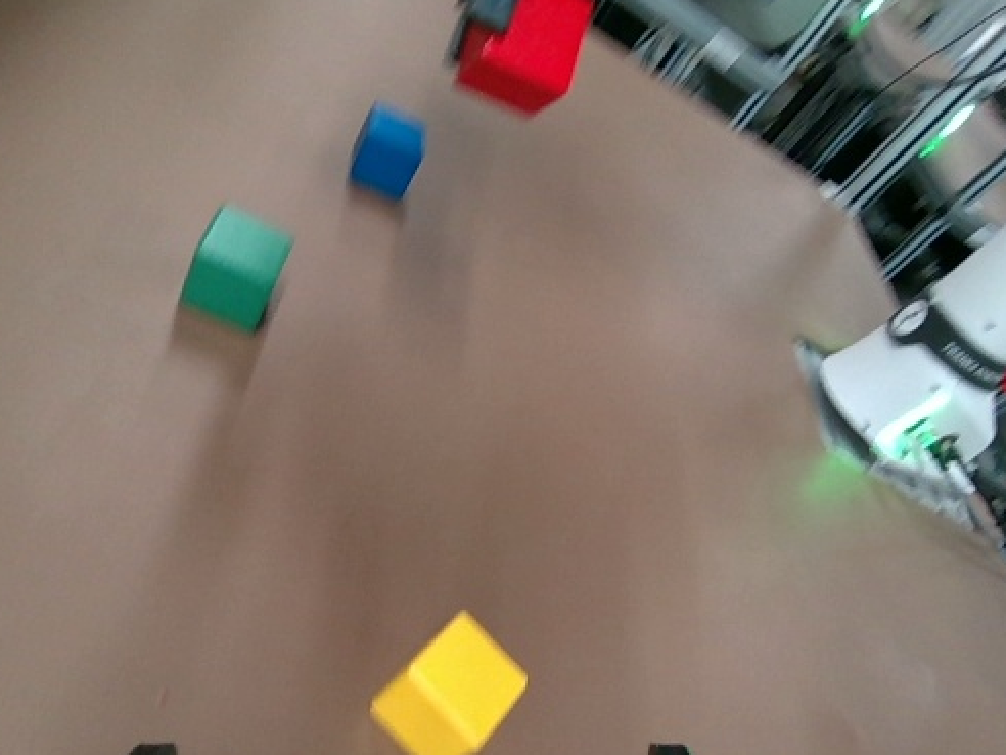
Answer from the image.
Any idea how wide the blue cube is? -> 5.2 cm.
Give me the range from the camera to the blue cube. -> 65.7 cm.
What is the depth value of the red block? -> 48.9 cm.
